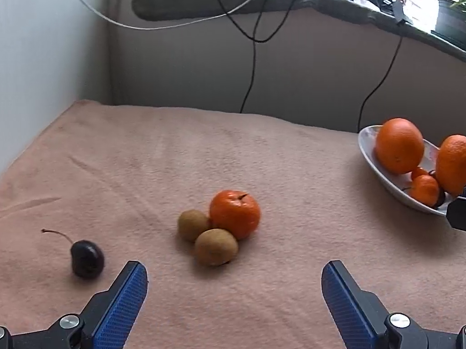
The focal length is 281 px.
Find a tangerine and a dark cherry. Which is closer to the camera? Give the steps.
Tangerine: at (236, 214), depth: about 20.9 cm
Dark cherry: at (86, 258), depth: about 16.9 cm
Comparison: 16.9 < 20.9
Closer: dark cherry
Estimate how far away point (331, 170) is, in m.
0.308
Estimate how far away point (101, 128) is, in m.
0.321
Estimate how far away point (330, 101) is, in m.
0.496
